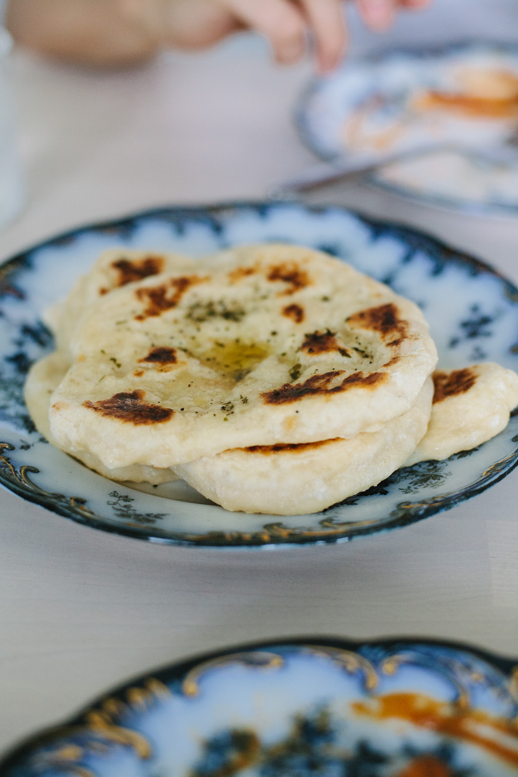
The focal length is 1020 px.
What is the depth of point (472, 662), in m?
0.350
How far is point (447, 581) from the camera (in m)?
0.405
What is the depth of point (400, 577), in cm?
40.7
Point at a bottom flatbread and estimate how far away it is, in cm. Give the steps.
Location: (307, 466)
Edges: (200, 492), (421, 436)
Size in pixels = √((421 - 200)² + (492 - 436)²) = 228 px
Actual size ≈ 9.0 cm
Depth = focal length × actual size / size in pixels = 1020 × 9.0 / 228 = 40.3 cm
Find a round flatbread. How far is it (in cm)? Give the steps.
Location: (239, 360)
Edges: (56, 391), (426, 329)
Size in pixels = √((426 - 56)² + (391 - 329)²) = 375 px
Actual size ≈ 16.4 cm
Depth = focal length × actual size / size in pixels = 1020 × 16.4 / 375 = 44.6 cm
